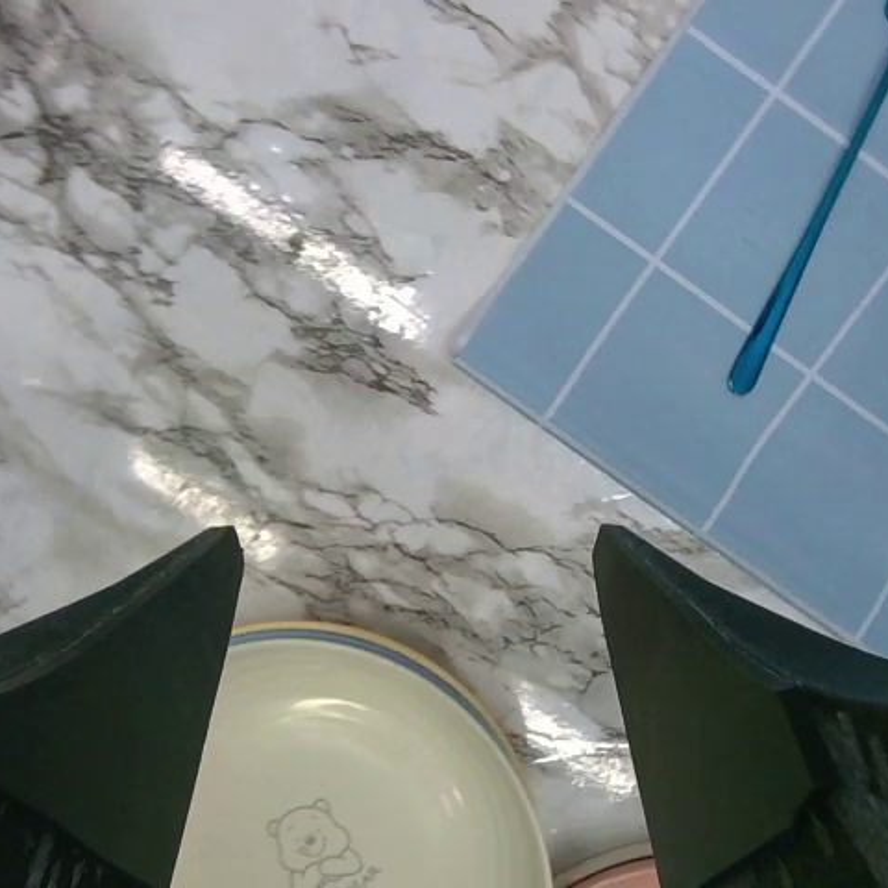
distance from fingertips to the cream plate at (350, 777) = 20.2 centimeters
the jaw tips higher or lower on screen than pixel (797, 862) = higher
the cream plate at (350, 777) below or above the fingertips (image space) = below
